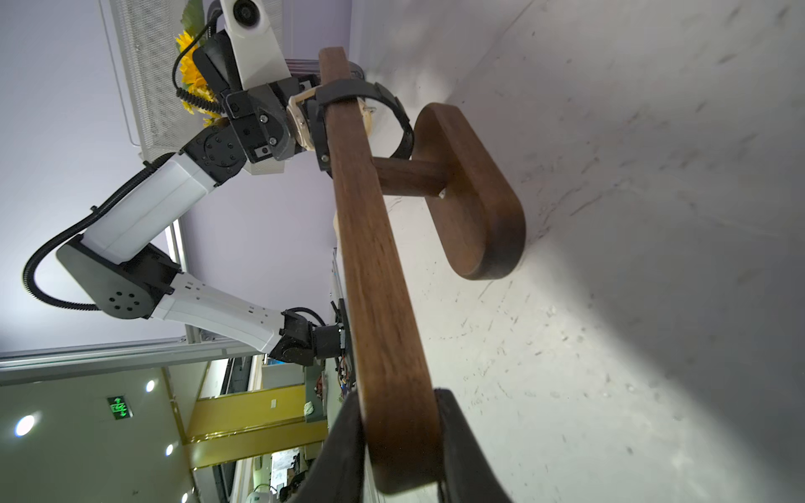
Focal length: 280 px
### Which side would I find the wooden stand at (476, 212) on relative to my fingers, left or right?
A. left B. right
B

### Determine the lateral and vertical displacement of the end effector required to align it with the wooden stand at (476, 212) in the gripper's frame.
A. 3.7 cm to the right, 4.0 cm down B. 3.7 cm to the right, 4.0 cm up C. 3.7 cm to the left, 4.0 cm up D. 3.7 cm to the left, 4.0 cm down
B

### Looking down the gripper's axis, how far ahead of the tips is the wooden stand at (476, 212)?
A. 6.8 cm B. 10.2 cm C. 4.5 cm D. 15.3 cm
A

